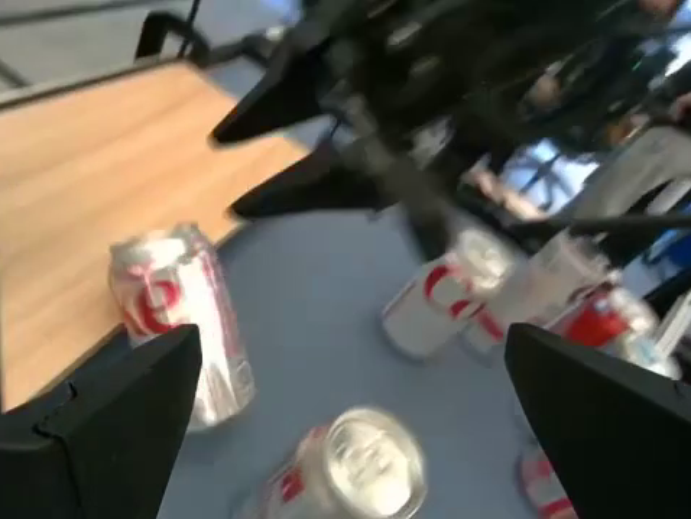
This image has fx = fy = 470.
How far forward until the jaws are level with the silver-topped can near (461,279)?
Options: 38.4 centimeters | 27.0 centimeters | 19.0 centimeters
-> 27.0 centimeters
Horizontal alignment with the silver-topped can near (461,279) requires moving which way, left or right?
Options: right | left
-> right
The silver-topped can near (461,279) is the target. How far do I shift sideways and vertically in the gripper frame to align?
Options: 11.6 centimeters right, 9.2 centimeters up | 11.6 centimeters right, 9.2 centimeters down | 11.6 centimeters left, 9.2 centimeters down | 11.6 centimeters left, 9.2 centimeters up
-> 11.6 centimeters right, 9.2 centimeters down
